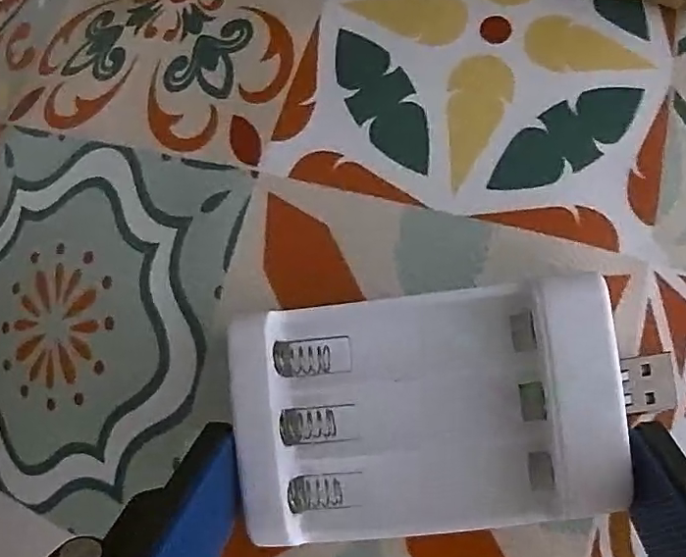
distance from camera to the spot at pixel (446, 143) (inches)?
5 inches

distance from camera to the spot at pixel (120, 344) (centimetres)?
14 centimetres

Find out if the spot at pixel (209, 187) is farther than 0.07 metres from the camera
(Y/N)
Y

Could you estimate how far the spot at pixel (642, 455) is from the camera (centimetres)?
10 centimetres

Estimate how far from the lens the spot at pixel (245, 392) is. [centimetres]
12 centimetres

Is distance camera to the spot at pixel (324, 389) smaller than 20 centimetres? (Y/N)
Y

